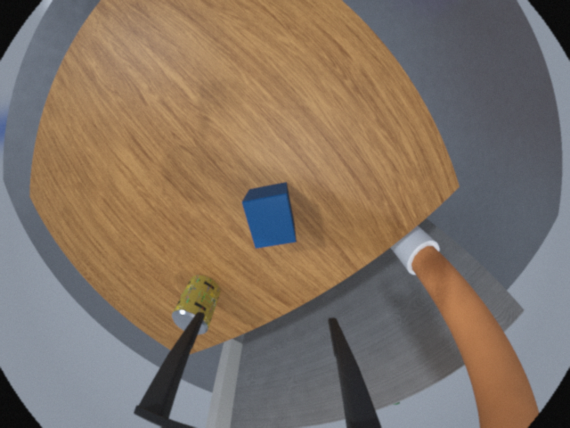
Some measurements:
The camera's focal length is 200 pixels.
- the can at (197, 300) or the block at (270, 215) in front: the block
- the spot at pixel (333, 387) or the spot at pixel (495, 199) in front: the spot at pixel (333, 387)
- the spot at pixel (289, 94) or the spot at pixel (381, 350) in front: the spot at pixel (289, 94)
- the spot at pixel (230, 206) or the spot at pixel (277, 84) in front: the spot at pixel (277, 84)
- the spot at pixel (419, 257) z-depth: 13.3 inches
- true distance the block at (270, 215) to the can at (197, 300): 8.7 inches
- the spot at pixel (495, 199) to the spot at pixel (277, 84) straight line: 97.1 inches
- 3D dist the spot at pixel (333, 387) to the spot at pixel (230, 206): 23.4 inches
